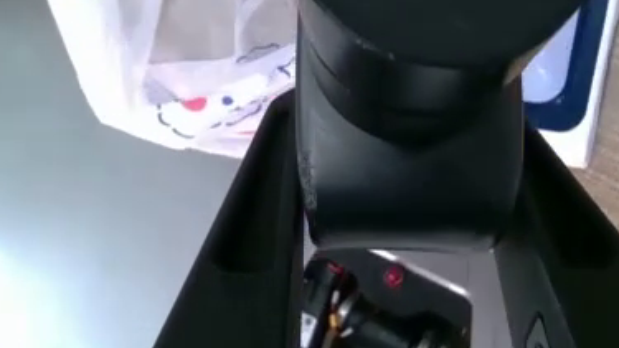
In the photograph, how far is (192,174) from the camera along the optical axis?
1.236 m

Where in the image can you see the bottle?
(429, 53)

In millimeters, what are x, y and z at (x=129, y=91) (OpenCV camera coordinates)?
(-109, -51, 335)

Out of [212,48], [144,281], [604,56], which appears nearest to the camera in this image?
[604,56]

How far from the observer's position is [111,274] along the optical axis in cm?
136.8

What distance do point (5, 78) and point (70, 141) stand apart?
30.5cm

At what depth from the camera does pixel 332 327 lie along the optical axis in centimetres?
91.4

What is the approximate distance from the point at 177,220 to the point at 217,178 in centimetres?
14.8

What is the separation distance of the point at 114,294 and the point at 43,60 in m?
0.638

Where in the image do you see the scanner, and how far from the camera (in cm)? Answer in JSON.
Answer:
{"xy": [588, 61], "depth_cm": 25.3}

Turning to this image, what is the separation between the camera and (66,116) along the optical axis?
1406 millimetres

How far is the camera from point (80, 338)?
1.424m

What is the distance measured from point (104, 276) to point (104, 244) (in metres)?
0.077

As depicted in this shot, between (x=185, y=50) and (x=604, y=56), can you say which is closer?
(x=604, y=56)

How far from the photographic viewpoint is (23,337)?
4.971 feet

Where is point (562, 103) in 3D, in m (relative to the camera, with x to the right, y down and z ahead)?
(0.126, -0.035, 0.261)

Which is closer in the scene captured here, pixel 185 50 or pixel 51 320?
pixel 185 50

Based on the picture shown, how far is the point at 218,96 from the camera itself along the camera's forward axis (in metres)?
0.290

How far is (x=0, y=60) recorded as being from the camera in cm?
151.9
